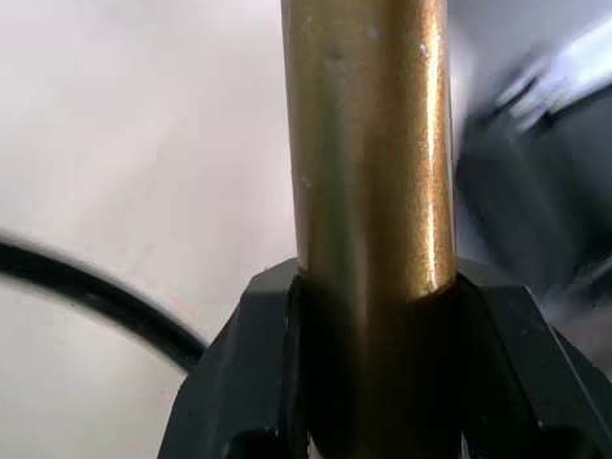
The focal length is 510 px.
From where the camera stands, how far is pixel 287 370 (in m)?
0.07

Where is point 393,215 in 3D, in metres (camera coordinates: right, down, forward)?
(0.013, -0.002, 0.075)

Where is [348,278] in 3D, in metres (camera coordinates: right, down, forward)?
(0.006, 0.007, 0.077)

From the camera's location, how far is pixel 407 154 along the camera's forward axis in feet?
0.25

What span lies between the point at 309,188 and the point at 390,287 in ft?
0.07

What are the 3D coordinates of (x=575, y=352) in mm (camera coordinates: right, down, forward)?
(35, 16, 66)

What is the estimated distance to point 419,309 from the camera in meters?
0.08

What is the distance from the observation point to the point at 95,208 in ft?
0.66

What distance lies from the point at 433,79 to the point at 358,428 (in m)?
0.05

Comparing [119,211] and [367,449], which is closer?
[367,449]

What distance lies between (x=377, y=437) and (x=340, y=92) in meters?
0.05

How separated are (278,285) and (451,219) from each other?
0.03 m

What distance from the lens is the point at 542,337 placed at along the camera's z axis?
0.216 feet

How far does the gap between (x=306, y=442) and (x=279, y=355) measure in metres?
0.02

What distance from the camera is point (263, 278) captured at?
0.09 metres

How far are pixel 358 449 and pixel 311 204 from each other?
0.04 m

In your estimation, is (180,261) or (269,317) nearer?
(269,317)

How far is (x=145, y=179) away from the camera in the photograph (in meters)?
0.23

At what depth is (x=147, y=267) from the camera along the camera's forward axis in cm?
20.4

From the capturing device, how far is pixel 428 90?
0.08 m

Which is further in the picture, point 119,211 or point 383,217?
point 119,211
